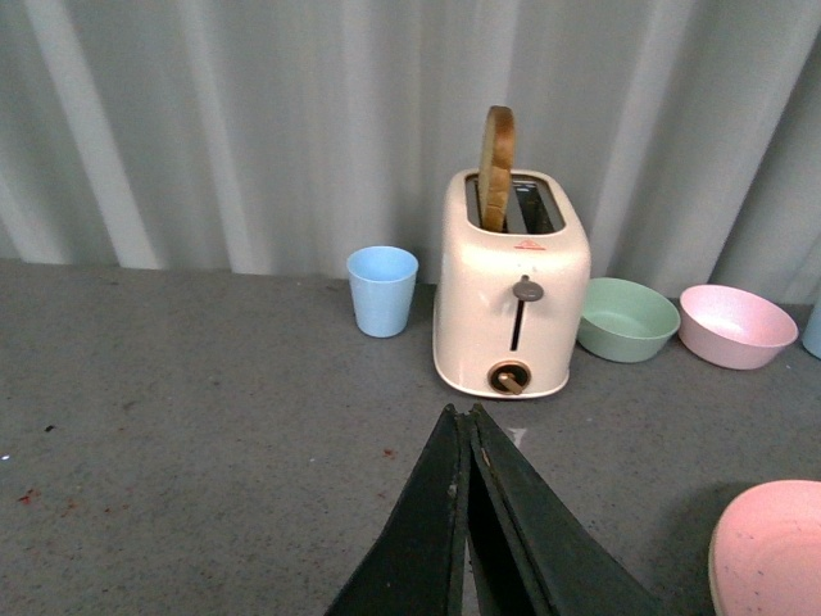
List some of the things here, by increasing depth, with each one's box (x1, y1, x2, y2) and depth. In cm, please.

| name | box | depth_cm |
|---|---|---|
| pink plate | [709, 480, 821, 616] | 37.5 |
| pink toaster | [434, 169, 590, 398] | 43.4 |
| bread slice | [478, 107, 516, 232] | 46.0 |
| blue cup | [802, 298, 821, 358] | 59.9 |
| blue cup | [348, 246, 418, 338] | 62.1 |
| pink bowl | [679, 285, 798, 370] | 63.4 |
| green bowl | [577, 277, 681, 363] | 64.7 |

